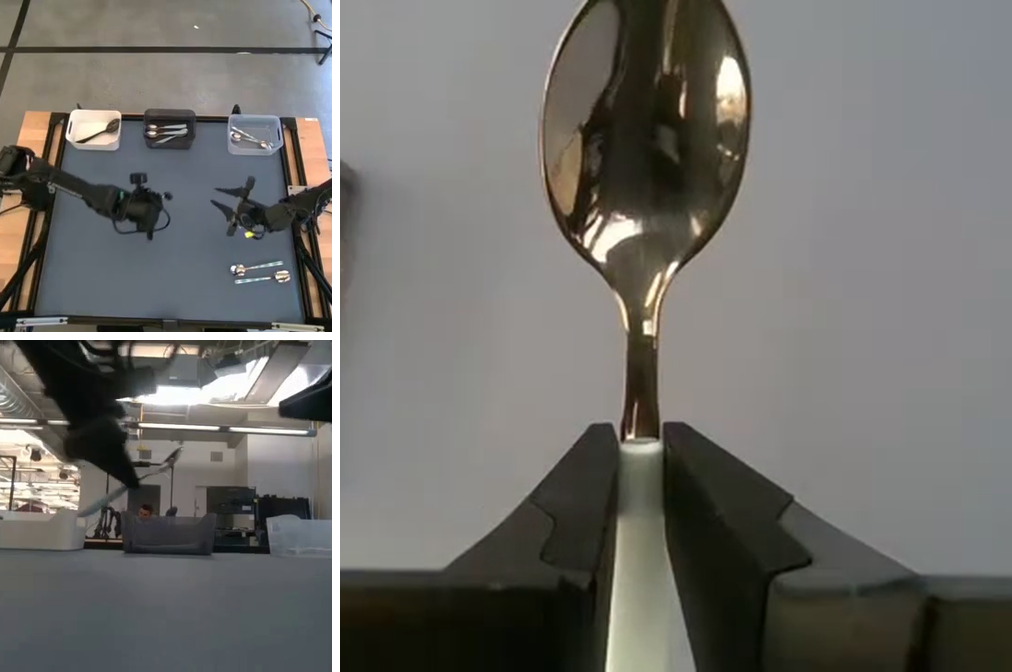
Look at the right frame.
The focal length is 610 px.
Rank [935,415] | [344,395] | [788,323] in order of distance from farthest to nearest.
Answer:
[344,395]
[788,323]
[935,415]

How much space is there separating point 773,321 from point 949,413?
54 millimetres

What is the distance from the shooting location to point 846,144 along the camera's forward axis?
20.4 centimetres

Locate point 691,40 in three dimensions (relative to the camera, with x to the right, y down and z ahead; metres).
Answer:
(0.002, -0.048, 0.100)

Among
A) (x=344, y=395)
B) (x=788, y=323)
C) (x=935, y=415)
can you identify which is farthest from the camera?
(x=344, y=395)

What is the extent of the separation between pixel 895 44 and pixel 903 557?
157mm

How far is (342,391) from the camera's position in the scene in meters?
0.258

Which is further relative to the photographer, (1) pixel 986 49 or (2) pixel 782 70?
(2) pixel 782 70

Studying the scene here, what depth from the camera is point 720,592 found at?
2.91 inches

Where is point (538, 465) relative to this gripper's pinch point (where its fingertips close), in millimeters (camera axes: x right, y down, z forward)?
(-42, 27, 104)

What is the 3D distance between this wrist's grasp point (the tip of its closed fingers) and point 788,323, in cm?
9.8

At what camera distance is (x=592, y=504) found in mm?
72

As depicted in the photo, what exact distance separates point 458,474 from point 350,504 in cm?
6.0

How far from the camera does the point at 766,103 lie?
0.715 feet

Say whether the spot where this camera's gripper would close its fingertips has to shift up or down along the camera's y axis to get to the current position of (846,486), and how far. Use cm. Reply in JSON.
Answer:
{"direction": "down", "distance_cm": 2.2}

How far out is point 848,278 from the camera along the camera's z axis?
0.632ft

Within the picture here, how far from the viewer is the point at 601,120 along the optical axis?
10.1 centimetres

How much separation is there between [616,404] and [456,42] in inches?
8.17

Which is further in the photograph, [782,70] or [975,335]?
[782,70]

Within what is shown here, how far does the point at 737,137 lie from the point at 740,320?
10.3 centimetres

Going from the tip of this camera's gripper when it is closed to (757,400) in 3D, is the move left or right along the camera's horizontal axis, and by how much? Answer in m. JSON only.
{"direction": "right", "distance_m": 0.032}

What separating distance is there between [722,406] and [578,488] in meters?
0.123

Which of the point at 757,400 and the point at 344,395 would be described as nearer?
the point at 757,400

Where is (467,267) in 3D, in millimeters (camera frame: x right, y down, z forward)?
(-89, -29, 249)

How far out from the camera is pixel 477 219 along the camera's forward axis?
0.254 metres

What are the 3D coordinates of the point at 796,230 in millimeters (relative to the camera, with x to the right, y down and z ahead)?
(37, -34, 203)

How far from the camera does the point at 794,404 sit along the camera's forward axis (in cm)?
18.9
